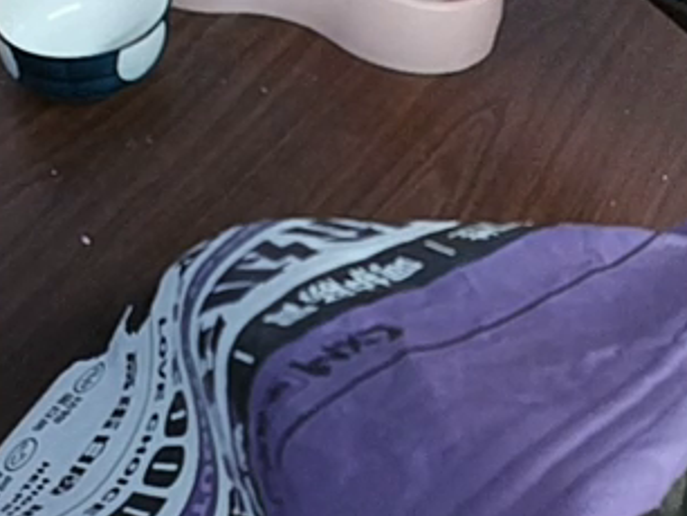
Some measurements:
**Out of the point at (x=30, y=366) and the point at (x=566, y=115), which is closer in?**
point at (x=30, y=366)

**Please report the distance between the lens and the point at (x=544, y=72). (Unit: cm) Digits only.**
56

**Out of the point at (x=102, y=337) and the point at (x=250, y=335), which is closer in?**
point at (x=250, y=335)

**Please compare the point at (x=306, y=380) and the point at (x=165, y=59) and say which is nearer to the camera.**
point at (x=306, y=380)

